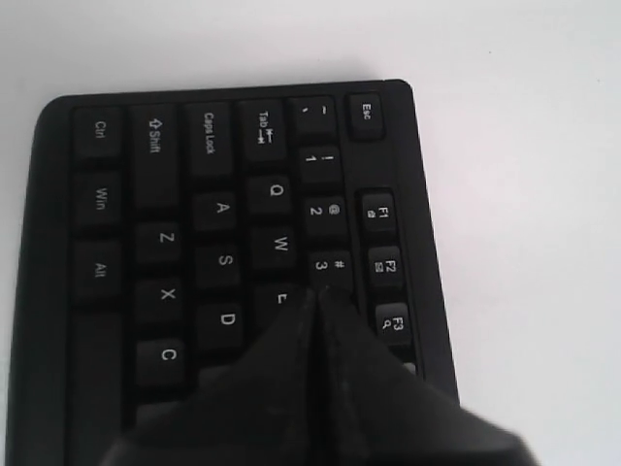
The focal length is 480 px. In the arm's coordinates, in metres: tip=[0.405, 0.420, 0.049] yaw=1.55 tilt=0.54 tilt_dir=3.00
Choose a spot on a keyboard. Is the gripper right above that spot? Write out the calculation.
Keyboard: pixel (116, 213)
Going straight down, the gripper lands at: (300, 333)
Offset right in the picture ≈ -0.064 m
Offset up in the picture ≈ 0.040 m
Picture right, in the arm's axes = (cos(yaw), sin(yaw)) = (cos(1.55), sin(1.55)) = (0.021, 1.000)
Picture up, in the arm's axes = (-sin(yaw), cos(yaw)) = (-1.000, 0.021)
Move = offset right · picture right + offset up · picture up = -0.064 · (0.021, 1.000) + 0.040 · (-1.000, 0.021) = (-0.041, -0.063) m
Goal = tip + move = (0.405, 0.420) + (-0.041, -0.063) = (0.364, 0.357) m
Distance to move = √((-0.041)² + (-0.063)²) = 0.075 m
Lined up (within 0.02 m)? 0.075 ≥ 0.02, so no
